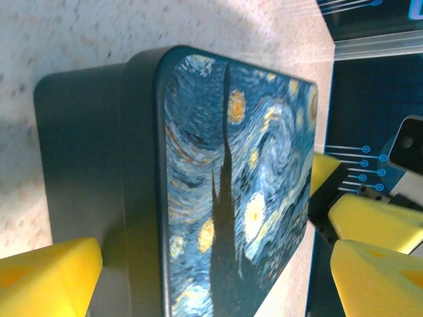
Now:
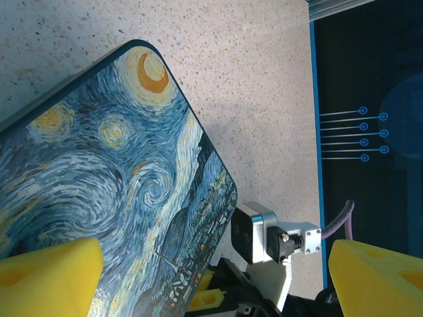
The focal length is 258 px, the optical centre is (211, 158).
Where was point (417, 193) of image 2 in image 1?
hidden
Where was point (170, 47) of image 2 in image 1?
hidden
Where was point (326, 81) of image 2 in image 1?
[336, 117]
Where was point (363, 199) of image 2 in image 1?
hidden
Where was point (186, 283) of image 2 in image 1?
moved
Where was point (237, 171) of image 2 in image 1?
hidden
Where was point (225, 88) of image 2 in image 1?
hidden
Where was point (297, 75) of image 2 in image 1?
[319, 109]
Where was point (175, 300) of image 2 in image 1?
moved
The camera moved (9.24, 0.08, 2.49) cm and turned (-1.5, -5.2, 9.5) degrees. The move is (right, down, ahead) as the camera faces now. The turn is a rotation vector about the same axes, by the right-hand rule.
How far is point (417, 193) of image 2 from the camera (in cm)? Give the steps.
Match in image 1: hidden, so can't triangulate
Depth by eye ≈ 54.9 cm
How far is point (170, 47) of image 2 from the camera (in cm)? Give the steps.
Match in image 1: hidden, so can't triangulate
Depth by eye ≈ 24.3 cm
